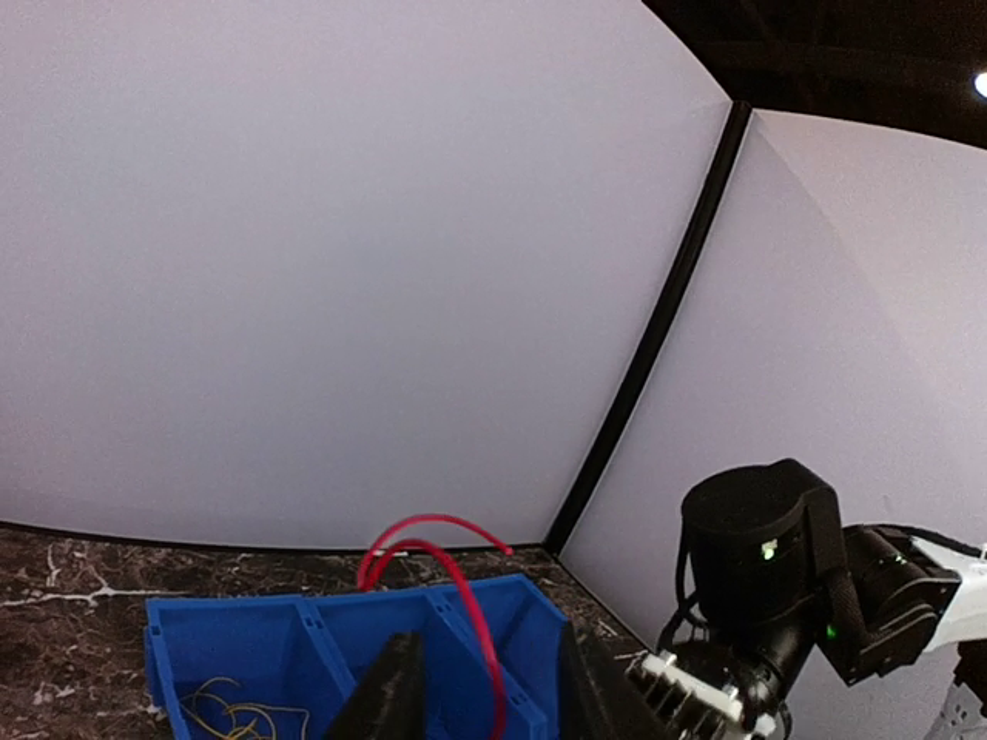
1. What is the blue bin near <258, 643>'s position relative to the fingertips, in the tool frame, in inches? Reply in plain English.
The fingertips will meet the blue bin near <258, 643> after a gripper-frame move of 9 inches to the left, 13 inches down and 9 inches forward.
